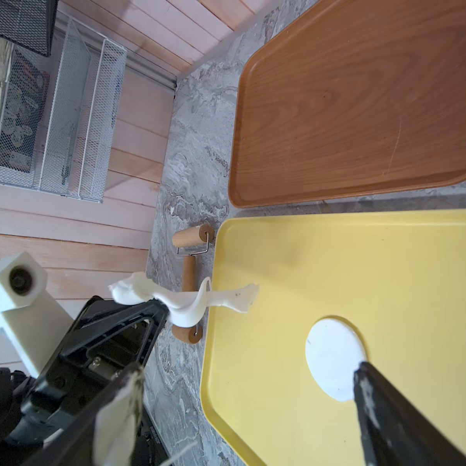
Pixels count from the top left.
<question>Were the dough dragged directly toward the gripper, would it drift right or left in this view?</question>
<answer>Left</answer>
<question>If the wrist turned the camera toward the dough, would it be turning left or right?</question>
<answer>Right</answer>
